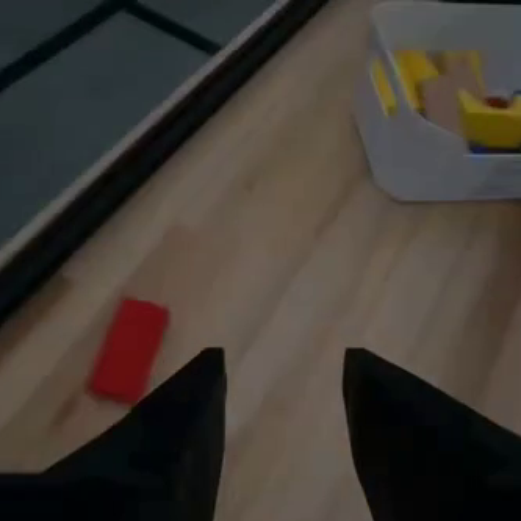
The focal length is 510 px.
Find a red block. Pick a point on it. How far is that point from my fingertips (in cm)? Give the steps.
Where the fingertips would meet: at (288, 375), depth: about 11.0 cm
Red block: at (121, 374), depth: about 28.8 cm
Ahead = object depth - fingertip depth = 28.8 - 11.0 = 17.8 cm
Right of the fingertips: about -7.9 cm
Down from the fingertips: about 3.1 cm
Total distance = sqrt(ahead^2 + right^2 + down^2) = sqrt(17.8^2 + (-7.9)^2 + 3.1^2) = 19.7 cm
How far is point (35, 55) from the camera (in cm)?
169.6
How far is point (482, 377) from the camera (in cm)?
33.1
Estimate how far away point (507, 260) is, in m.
0.381
